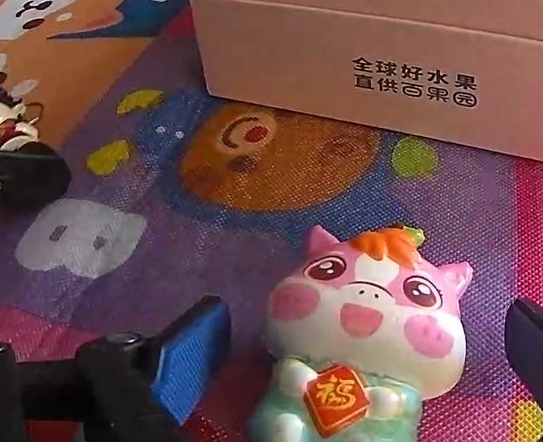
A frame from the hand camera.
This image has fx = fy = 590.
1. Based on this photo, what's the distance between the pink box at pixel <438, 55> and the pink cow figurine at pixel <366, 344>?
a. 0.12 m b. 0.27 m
a.
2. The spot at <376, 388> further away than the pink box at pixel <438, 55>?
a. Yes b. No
b.
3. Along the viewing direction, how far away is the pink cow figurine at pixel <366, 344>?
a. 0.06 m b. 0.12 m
b.
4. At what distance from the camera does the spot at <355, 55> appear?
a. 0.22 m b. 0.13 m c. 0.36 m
a.
